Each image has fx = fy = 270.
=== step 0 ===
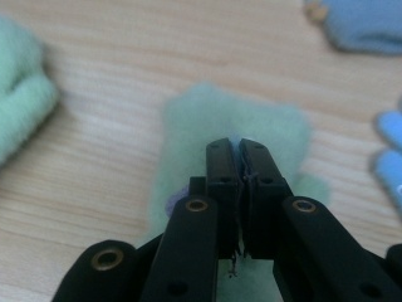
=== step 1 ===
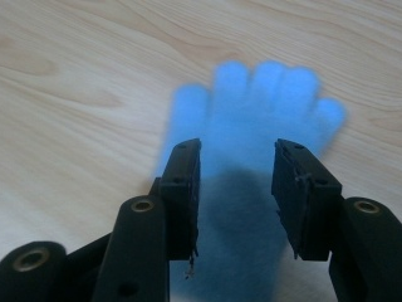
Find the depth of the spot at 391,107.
The spot at 391,107 lies at roughly 14.6 cm from the camera.
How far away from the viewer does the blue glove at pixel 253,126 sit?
The blue glove at pixel 253,126 has a depth from the camera of 13.7 cm.
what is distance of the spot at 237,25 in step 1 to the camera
Judging by eye, the spot at 237,25 in step 1 is 17.5 cm from the camera.
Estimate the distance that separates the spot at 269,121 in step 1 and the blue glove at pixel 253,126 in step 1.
The 3D distance between the spot at 269,121 in step 1 and the blue glove at pixel 253,126 in step 1 comes to 0.9 cm.
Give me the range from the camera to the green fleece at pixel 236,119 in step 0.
Seen from the camera, the green fleece at pixel 236,119 in step 0 lies at a depth of 12.0 cm.
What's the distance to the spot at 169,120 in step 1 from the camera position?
Relative to the camera, the spot at 169,120 in step 1 sits at a depth of 14.6 cm.
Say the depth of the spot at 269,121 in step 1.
From the lens, the spot at 269,121 in step 1 is about 13.7 cm away.
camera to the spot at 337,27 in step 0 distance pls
The distance from the camera to the spot at 337,27 in step 0 is 16.6 cm.
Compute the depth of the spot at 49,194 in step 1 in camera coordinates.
The spot at 49,194 in step 1 lies at roughly 13.2 cm from the camera.
